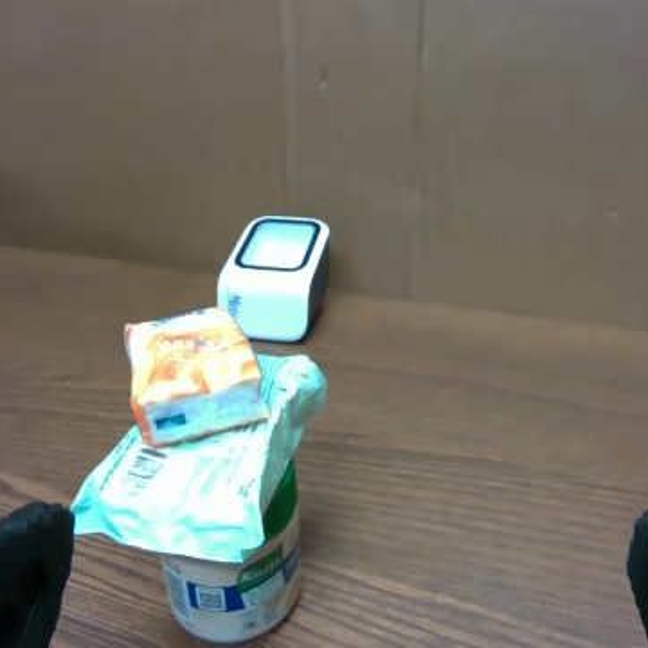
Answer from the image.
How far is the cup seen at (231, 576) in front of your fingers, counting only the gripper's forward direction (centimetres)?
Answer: 11.0 centimetres
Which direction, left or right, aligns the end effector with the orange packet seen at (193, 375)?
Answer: left
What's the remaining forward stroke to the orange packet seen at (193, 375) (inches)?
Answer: 5.6 inches
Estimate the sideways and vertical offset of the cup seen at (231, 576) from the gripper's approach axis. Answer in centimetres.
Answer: left: 5.3 centimetres, then down: 13.3 centimetres
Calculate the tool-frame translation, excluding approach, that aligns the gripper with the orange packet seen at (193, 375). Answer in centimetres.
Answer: left: 6.8 centimetres, then down: 5.1 centimetres
